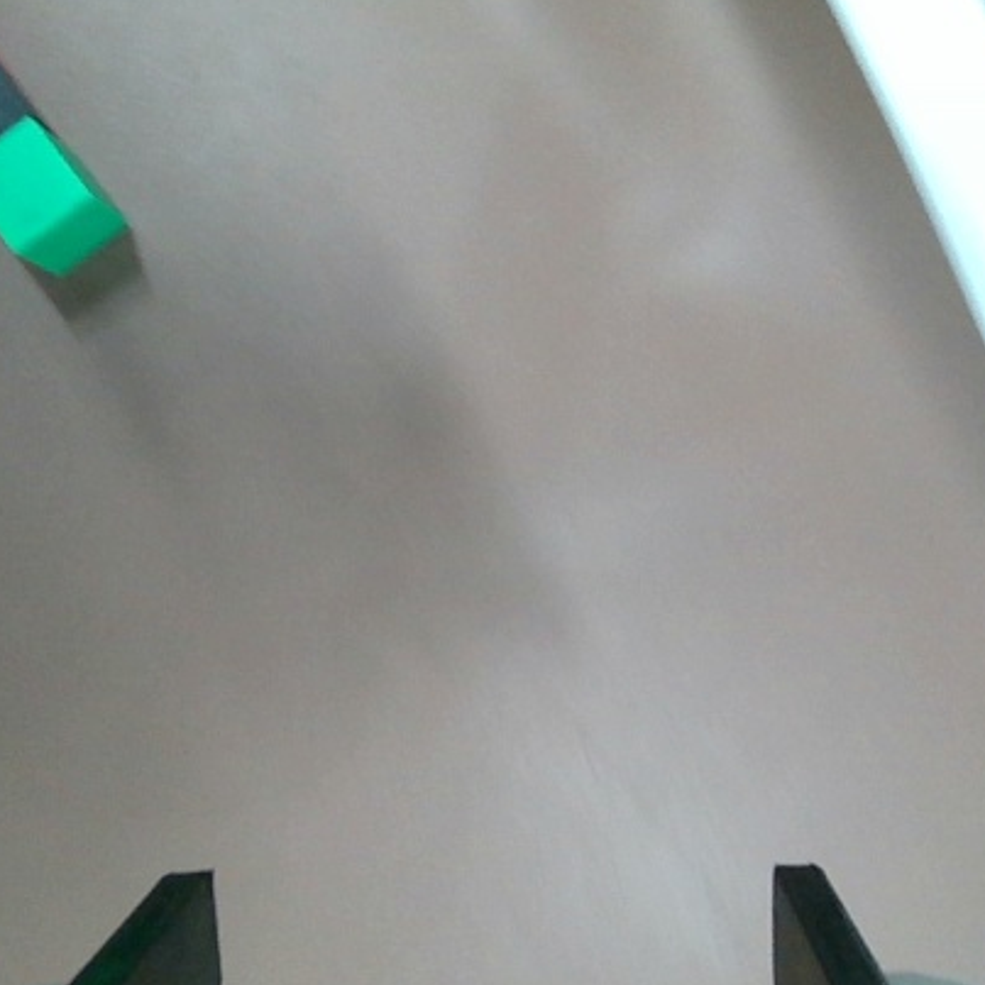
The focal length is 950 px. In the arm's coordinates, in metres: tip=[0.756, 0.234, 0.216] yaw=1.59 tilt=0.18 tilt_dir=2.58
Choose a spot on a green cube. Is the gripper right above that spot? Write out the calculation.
Green cube: pixel (50, 211)
Where the gripper would land: (474, 708)
Error right in the image ≈ -0.147 m
Error up in the image ≈ 0.182 m
Image right, in the arm's axes = (cos(yaw), sin(yaw)) = (cos(1.59), sin(1.59)) = (-0.019, 1.000)
Image up, in the arm's axes = (-sin(yaw), cos(yaw)) = (-1.000, -0.019)
Move = error right × image right + error up × image up = -0.147 × (-0.019, 1.000) + 0.182 × (-1.000, -0.019) = (-0.179, -0.150) m
Target = tip + move = (0.756, 0.234) + (-0.179, -0.150) = (0.577, 0.084) m
Length of the move = √((-0.179)² + (-0.150)²) = 0.234 m
Lined up (within 0.02 m)? 0.234 ≥ 0.02, so no
